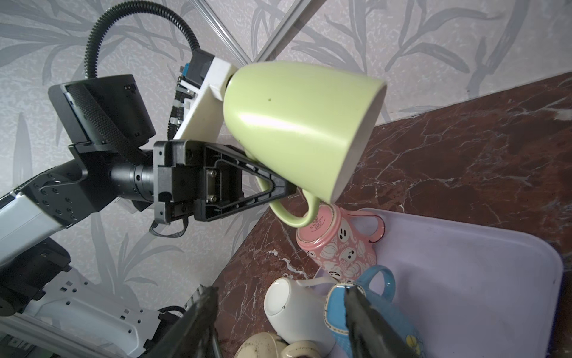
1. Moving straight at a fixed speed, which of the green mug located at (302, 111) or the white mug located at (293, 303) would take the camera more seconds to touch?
The white mug
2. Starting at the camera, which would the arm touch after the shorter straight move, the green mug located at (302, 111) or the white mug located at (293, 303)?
The green mug
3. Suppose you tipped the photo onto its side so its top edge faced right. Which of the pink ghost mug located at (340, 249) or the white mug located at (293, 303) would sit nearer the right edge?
The pink ghost mug
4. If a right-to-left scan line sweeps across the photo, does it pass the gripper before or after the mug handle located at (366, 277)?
After
